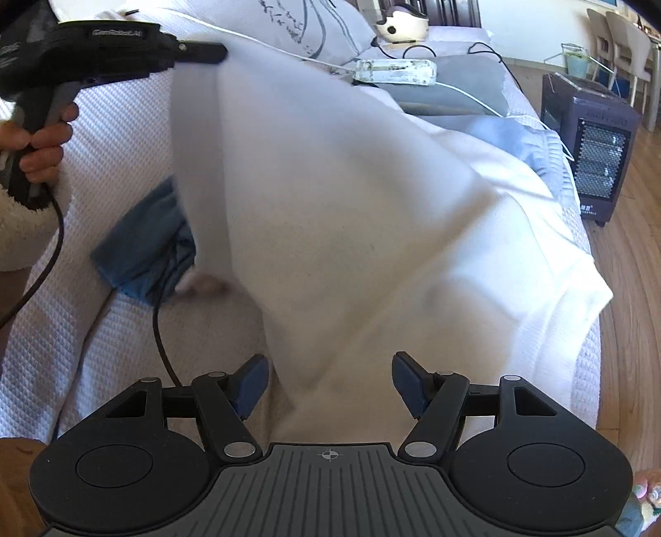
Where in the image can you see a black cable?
(158,336)

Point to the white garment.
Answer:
(371, 198)

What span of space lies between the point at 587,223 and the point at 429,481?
42.51 inches

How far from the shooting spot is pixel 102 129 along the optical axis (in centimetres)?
34.5

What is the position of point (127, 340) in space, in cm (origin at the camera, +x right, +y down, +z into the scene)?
(-25.9, 6.9, 32.6)

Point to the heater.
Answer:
(594, 140)

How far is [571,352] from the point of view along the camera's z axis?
0.186 meters

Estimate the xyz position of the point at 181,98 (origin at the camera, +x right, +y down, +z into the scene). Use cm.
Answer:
(-12.0, -14.9, 19.1)

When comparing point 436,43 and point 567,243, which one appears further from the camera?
point 436,43

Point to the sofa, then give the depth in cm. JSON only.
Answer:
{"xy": [82, 330], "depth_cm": 31.2}

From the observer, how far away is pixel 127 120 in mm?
377

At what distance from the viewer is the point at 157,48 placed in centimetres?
15.6

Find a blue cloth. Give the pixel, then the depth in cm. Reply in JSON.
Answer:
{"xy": [144, 256], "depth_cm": 34.8}

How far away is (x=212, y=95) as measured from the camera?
0.623 feet

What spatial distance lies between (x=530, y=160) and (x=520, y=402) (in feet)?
0.966

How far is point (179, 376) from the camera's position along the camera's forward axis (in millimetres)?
300

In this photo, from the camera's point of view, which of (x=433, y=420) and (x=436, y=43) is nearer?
(x=433, y=420)

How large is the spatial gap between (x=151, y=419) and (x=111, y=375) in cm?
34.1

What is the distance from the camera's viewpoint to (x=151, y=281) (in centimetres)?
35.1

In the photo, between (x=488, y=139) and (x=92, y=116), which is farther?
(x=92, y=116)

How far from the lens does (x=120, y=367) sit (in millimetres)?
307

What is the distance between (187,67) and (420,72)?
1.419 feet
